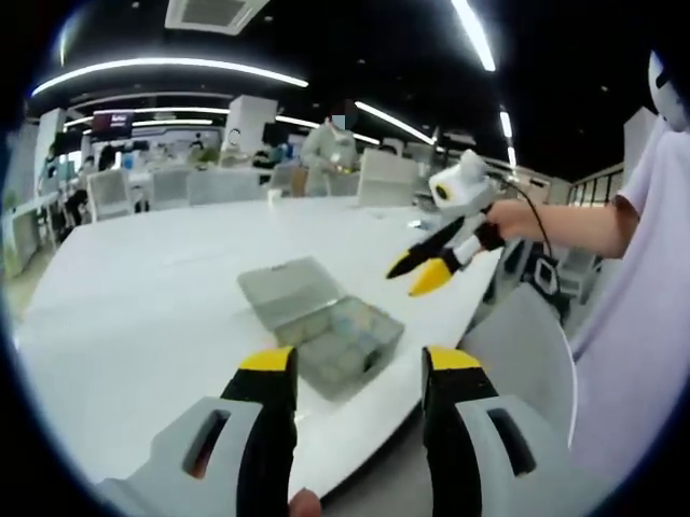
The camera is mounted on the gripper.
Q: Guess how far the point at x=401, y=169 is from the lens.
A) 250.9 cm B) 157.9 cm C) 99.4 cm
A: B) 157.9 cm
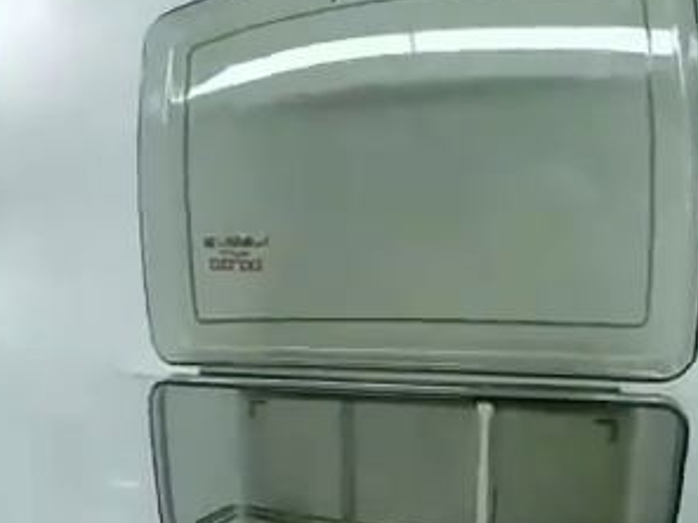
Q: Guess how far the point at x=137, y=502 is from the lens.
A) 21.3 cm B) 35.4 cm
A: A) 21.3 cm
